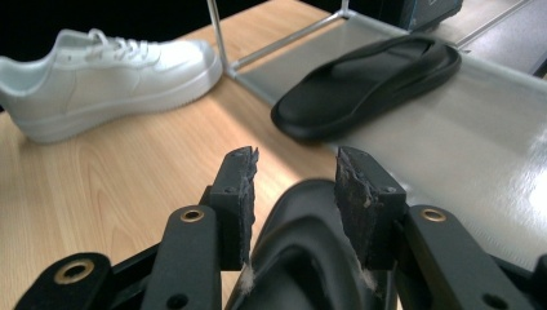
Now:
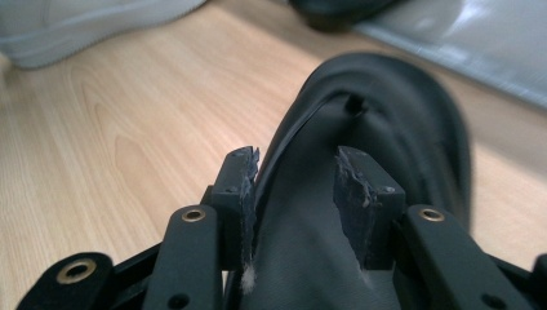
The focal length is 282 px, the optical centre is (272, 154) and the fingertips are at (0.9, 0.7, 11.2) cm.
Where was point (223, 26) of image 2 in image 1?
[216, 121]
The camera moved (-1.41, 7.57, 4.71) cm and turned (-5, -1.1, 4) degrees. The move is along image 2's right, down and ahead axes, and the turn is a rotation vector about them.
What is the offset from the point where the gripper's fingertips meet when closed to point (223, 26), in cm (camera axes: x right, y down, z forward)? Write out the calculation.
Same point in image 1: (216, 121)
Lens distortion: small
Corrected for the turn = (216, 121) rotated by (5, 1.1, -4) degrees = (218, 100)
Shift in y = 100 − 26 = 74 px
Pixels from centre = 100 − 154 = -54 px
Depth = (focal length × move down − pixels from centre × move ahead) ÷ shift = (282 × 7.57 − (-54) × 4.71) ÷ 74 = (2134.74 − (-254.34)) ÷ 74 = 2389.08 ÷ 74 = 32.3 cm
Right of the camera = (x − centre x) × depth ÷ focal length = (223 − 272) × 32.3 ÷ 282 = -5.6 cm
Down from the camera = (y − centre y) × depth ÷ focal length = (26 − 154) × 32.3 ÷ 282 = -14.7 cm
From the fingertips = (right, down, depth) − fingertips = (-5.6, -14.7, 32.3) − (0.9, 0.7, 11.2) = (-6.5, -15.4, 21.1) cm
Between the fingers? no
